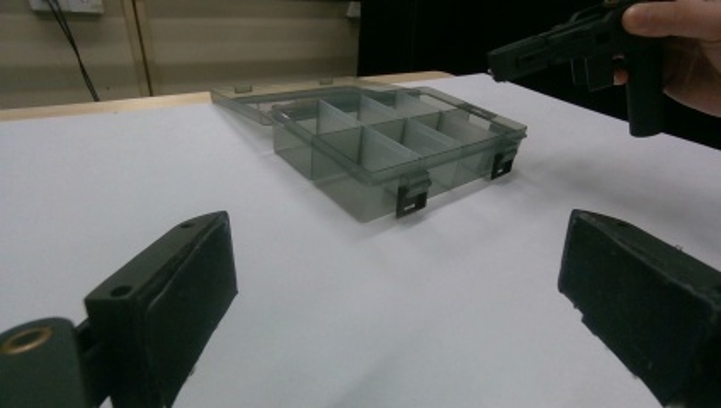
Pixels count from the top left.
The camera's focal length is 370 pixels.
est. distance the box located at column 366, row 198 to point column 317, row 327: 9.2cm
dist point column 203, row 94 to point column 272, row 28: 126.1cm
point column 272, row 28 z-depth: 157.8cm
the box located at column 366, row 198 depth estimate: 24.1cm
sensor-to-point column 191, row 296 distance: 7.0cm
more distant: point column 327, row 63 or point column 218, row 55: Point column 327, row 63
